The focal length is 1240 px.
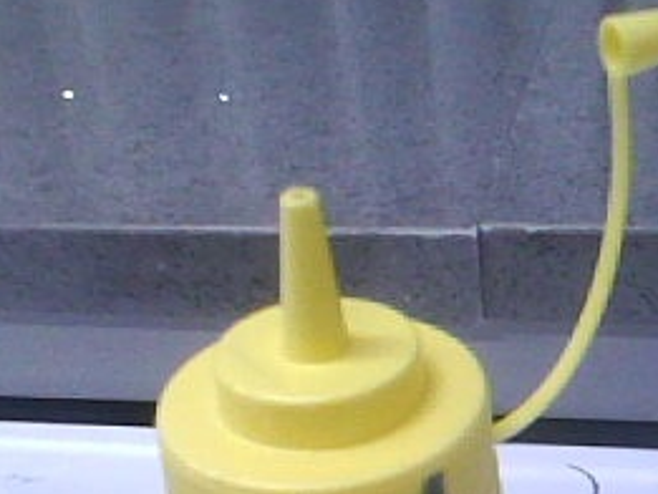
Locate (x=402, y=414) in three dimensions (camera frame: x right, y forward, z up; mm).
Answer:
(13, 219, -30)

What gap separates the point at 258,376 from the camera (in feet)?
0.733

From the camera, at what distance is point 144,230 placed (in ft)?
1.570

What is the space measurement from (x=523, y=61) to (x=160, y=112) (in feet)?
0.602

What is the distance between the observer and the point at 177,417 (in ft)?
0.748

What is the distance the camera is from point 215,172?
525mm

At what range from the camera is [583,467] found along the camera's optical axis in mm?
469

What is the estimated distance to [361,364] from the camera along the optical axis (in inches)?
8.73

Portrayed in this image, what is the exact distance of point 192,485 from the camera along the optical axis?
0.725 feet

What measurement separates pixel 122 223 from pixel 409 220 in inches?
4.46

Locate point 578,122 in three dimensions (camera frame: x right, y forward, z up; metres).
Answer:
(0.109, 0.540, 0.054)

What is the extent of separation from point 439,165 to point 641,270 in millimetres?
105

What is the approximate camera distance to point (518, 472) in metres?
0.471

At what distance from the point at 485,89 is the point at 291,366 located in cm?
38.9

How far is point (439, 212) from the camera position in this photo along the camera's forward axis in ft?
1.522

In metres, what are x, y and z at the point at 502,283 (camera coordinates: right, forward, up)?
(0.064, 0.453, -0.013)
